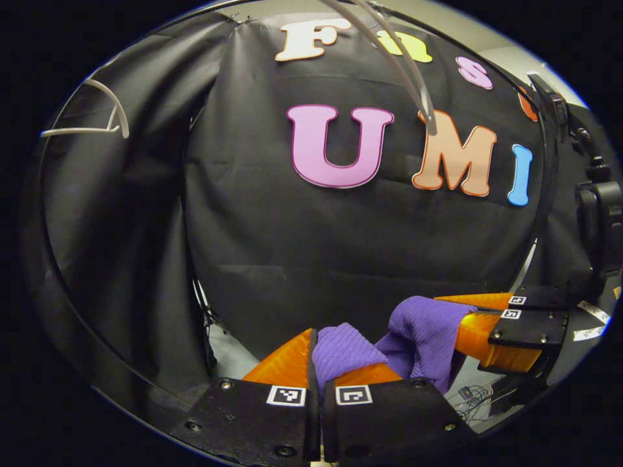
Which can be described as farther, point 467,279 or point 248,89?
point 467,279

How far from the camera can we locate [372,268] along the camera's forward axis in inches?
24.89

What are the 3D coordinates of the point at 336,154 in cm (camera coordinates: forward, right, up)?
(55.8, 7.0, 26.2)

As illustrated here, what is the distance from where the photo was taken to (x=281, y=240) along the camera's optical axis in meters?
0.639

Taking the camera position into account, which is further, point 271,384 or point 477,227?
point 477,227

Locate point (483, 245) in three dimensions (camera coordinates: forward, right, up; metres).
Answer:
(0.571, 0.633, -0.048)

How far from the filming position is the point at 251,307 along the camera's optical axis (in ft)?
2.349

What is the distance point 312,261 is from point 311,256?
2.0 centimetres

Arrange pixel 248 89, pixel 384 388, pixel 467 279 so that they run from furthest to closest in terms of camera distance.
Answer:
1. pixel 467 279
2. pixel 248 89
3. pixel 384 388

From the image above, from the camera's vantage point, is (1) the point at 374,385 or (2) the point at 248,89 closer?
(1) the point at 374,385

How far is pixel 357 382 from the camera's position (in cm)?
7.3

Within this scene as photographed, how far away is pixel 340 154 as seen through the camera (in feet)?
1.831

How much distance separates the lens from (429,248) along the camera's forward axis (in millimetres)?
595

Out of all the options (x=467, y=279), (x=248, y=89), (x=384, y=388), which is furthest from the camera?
(x=467, y=279)

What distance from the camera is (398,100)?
0.473 meters

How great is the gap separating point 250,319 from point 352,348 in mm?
758

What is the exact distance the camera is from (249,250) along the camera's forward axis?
2.163ft

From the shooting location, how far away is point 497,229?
54.3 cm

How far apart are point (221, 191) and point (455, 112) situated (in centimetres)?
82.6

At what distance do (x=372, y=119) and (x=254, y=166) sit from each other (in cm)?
38.6

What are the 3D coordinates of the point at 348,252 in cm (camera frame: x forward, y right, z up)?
(62.4, 11.4, -6.7)

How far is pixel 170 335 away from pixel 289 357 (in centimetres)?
68.9

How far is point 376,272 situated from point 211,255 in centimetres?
57.2
